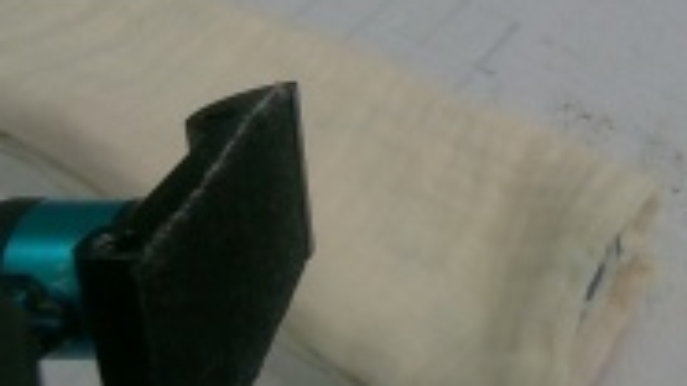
[INFO] the spot at pixel 540,135 z distance from camera: 0.189 metres
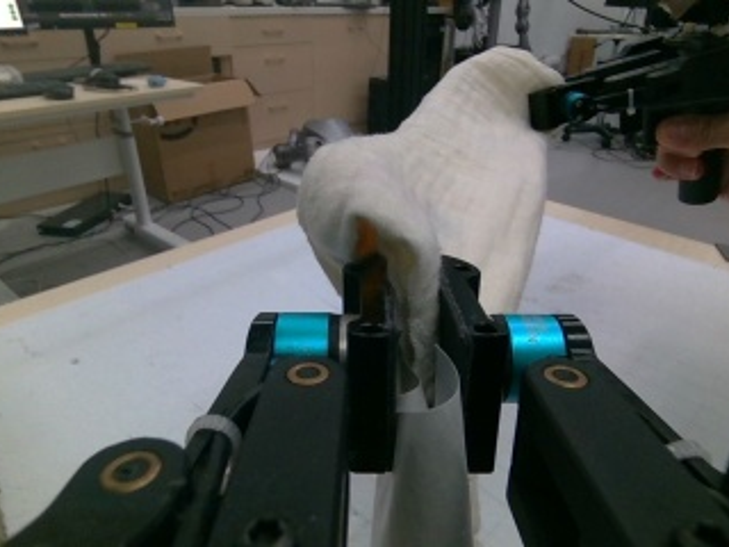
[INFO] the spot at pixel 108,142 z distance from camera: 1.823 metres
